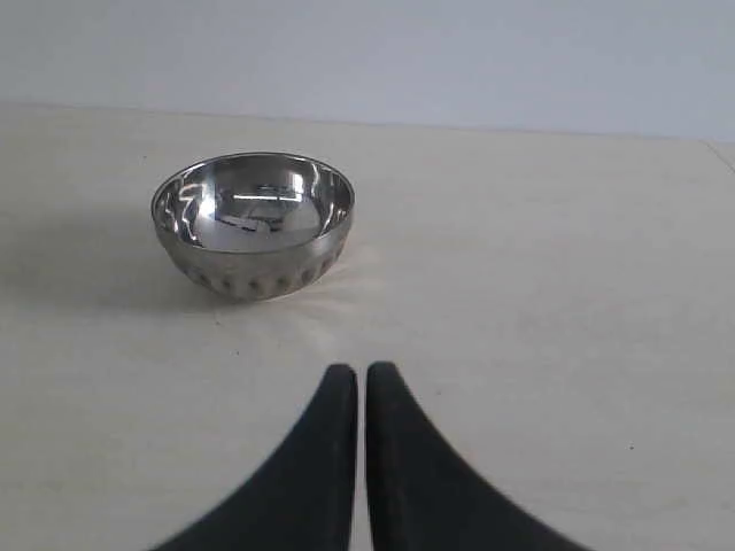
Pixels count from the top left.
Report the depth value at the surface at x=662, y=32. I need it in centimetres. Tell me briefly. -> About 60.3 cm.
the depth at the surface at x=677, y=402? I need it in centimetres. Tell me briefly. -> About 33.8 cm from the camera.
Camera-to-ribbed steel bowl seen at x=252, y=224 range? I need it in centimetres. Answer in a sentence. -> The depth is 43.2 cm.
How much distance separates the camera from the surface at x=245, y=23? I need it in centimetres. Tell me briefly. -> Close to 61.1 cm.
